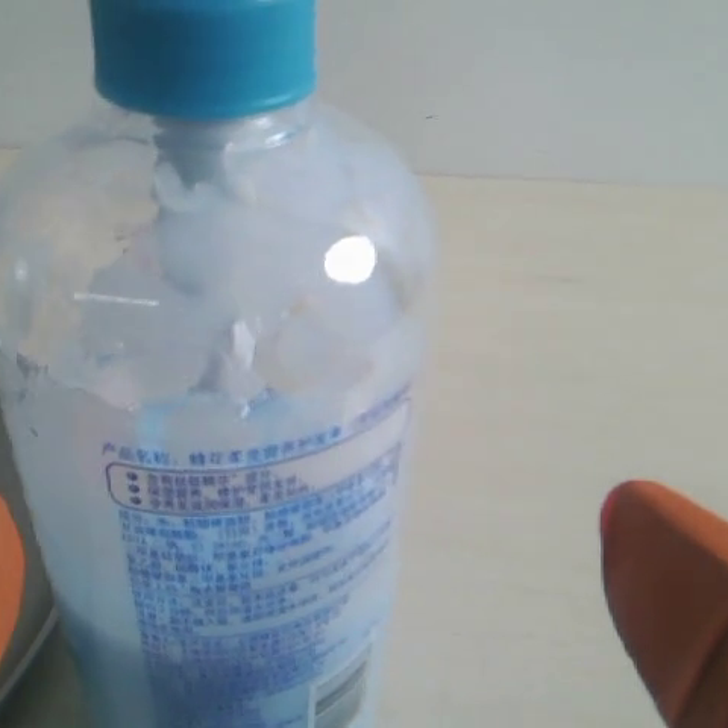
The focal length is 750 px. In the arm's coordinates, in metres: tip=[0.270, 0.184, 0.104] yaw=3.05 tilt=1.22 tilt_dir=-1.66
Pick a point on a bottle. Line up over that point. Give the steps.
Bottle: pixel (205, 264)
Going straight down, the gripper lands at: (303, 706)
Gap right in the image ~ -0.017 m
Gap up in the image ~ 0.025 m
Image right, in the arm's axes = (cos(yaw), sin(yaw)) = (cos(3.05), sin(3.05)) = (-0.996, 0.091)
Image up, in the arm's axes = (-sin(yaw), cos(yaw)) = (-0.091, -0.996)
Move = gap right * image right + gap up * image up = -0.017 * (-0.996, 0.091) + 0.025 * (-0.091, -0.996) = (0.015, -0.026) m
Goal = tip + move = (0.270, 0.184) + (0.015, -0.026) = (0.285, 0.158) m
Distance to move = sqrt(0.015**2 + (-0.026)**2) = 0.030 m
Lined up already (within 0.02 m)? 0.030 >= 0.02, so no
